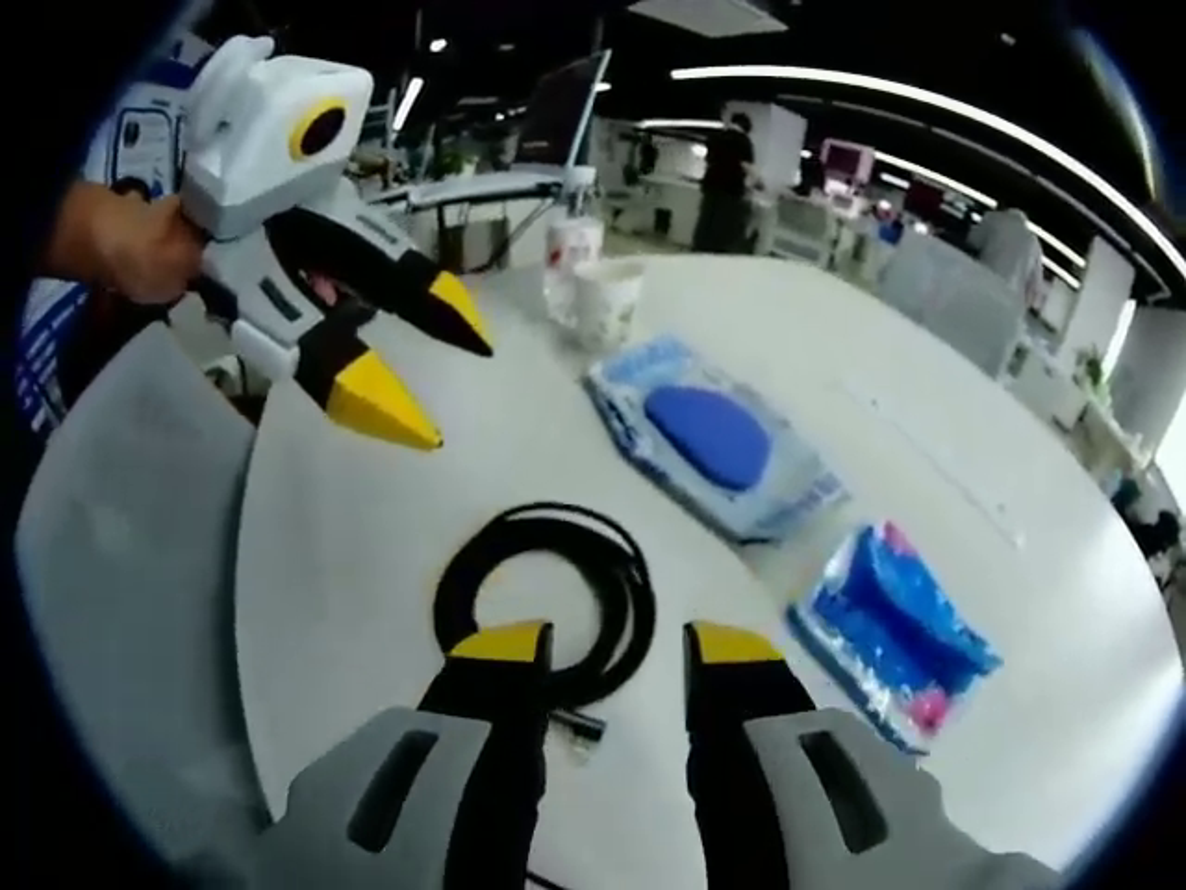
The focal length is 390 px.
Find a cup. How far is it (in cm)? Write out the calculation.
Location: (606, 295)
Edge pixels: (575, 305), (636, 305)
Apparent span = 636 - 575 = 61 px
Actual span ~ 5.5 cm
Distance from the camera = focal length * actual span / apparent span = 390 * 5.5 / 61 = 35.2 cm
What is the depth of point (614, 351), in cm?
37.3
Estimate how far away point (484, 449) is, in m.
0.265
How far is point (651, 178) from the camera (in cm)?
386.8
